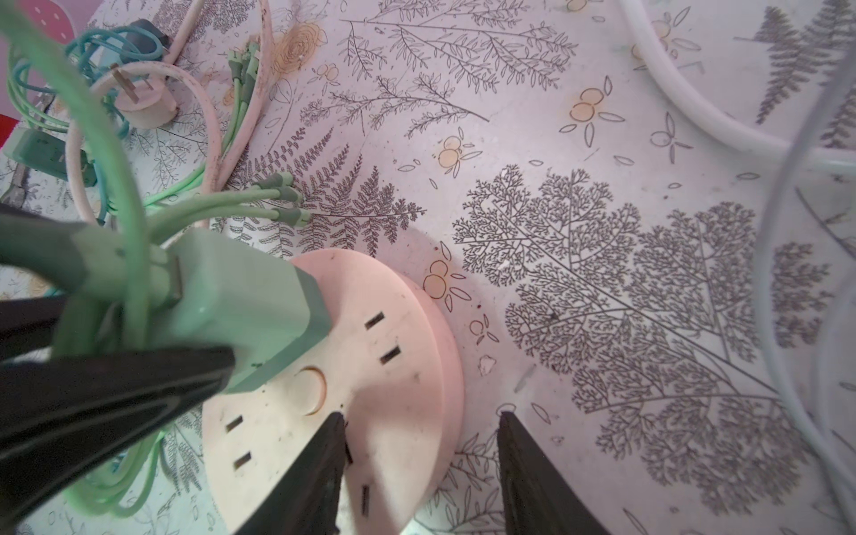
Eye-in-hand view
The in-plane displacement between the gripper axis and the plug near (147, 104) amounts to 20.1 cm left and 8.2 cm up.
The in-plane displacement between the gripper axis and the socket near (384, 361) amounts to 1.1 cm left and 1.5 cm up.
The approach-axis offset between the TCP and the plug near (147, 104) is 18.8 cm.
The depth of the socket near (384, 361) is 9.8 cm.
